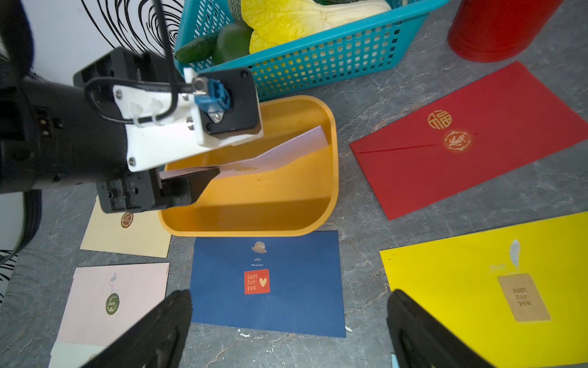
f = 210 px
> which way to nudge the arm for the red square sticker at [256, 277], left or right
Left
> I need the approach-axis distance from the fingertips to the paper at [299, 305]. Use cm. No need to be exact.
About 10 cm
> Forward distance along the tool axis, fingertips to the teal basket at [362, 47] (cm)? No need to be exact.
About 24 cm
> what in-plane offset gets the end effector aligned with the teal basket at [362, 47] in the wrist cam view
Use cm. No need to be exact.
Right by 9 cm, up by 11 cm
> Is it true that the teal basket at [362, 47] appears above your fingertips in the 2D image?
Yes
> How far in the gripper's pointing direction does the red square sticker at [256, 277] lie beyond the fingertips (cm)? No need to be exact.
About 13 cm
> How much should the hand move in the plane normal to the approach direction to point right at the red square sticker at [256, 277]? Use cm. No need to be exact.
Left by 5 cm, down by 14 cm
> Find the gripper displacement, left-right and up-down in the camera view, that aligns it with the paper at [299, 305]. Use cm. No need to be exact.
Right by 1 cm, down by 15 cm
